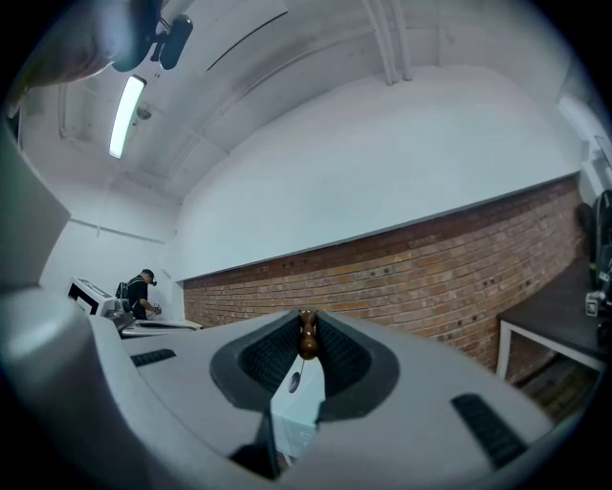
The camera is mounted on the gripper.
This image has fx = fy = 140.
Q: Not the pixel distance, the real one: how far is the point at (319,208) from the point at (215,163)? [cm] Roughly is fine.
A: ~209 centimeters
Q: The point at (319,208) vs the point at (265,234): is the first one farther from the camera?
A: no
Q: How far is the point at (374,194) from the point at (348,226)? [cm] Roughly is fine.
A: ~24 centimeters
